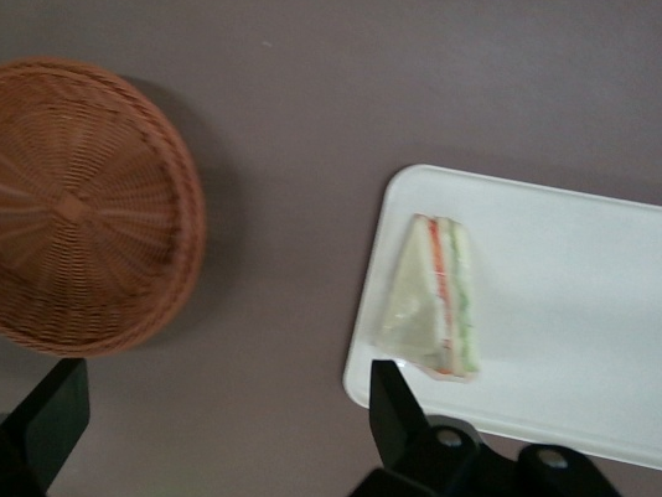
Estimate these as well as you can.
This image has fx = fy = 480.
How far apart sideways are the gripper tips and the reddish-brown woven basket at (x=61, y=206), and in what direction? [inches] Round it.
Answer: Roughly 8 inches to the left.
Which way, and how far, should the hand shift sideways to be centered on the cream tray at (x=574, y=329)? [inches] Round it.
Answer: It's 13 inches to the right.
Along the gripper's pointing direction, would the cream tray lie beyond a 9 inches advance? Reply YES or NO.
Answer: YES
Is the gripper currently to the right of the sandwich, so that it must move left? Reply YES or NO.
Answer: NO
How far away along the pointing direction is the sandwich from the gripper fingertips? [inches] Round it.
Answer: Around 12 inches to go.
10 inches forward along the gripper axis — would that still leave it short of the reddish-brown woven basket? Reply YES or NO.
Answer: YES
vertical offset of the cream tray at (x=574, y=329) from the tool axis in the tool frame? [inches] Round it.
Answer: It's 5 inches down.
